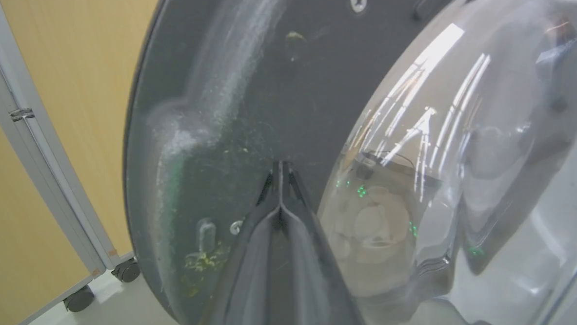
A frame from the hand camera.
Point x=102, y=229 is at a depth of 61 centimetres.
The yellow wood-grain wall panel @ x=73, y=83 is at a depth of 47 centimetres.
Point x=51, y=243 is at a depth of 53 centimetres.
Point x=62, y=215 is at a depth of 53 centimetres.
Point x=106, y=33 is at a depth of 48 centimetres.
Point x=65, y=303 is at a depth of 61 centimetres.
